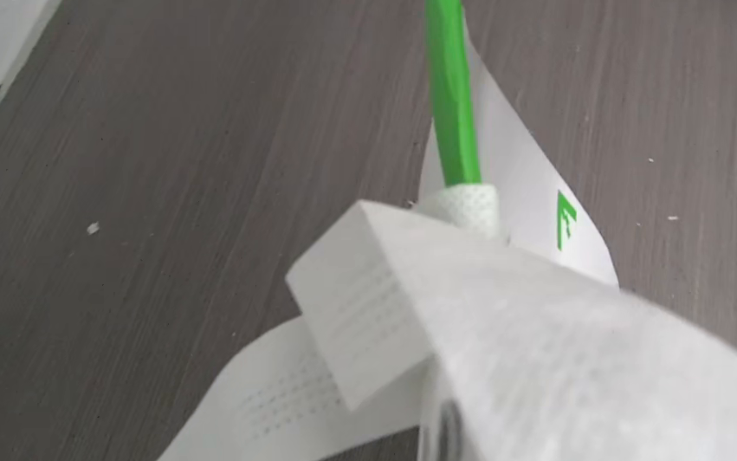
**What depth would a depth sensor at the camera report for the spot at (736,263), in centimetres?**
34.0

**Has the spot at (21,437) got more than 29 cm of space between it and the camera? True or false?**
True.

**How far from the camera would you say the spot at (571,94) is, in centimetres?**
40.7

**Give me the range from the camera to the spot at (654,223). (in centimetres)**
35.9

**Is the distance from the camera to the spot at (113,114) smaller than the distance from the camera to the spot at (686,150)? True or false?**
False.

